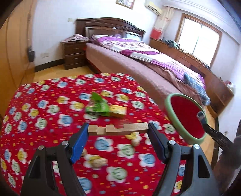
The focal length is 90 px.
(1) How far is the spot at 78,163 from me, looking through this camera?
Solution: 5.4 inches
(2) How far away from the viewer does the notched wooden block at 118,129 sit?
Solution: 4.1 inches
(3) What's the distance to the green wrapper at 98,107 from the camera position?
Solution: 9.8 inches
(4) Which is farther from the spot the photo was taken from, the spot at 110,90 or the small yellow box at 118,110?
Solution: the spot at 110,90
(5) Which is farther away in this picture, the spot at 87,110 or the spot at 159,67?
Solution: the spot at 159,67
(6) Quick one: depth of the counter at 45,114?
Solution: 7.6 inches
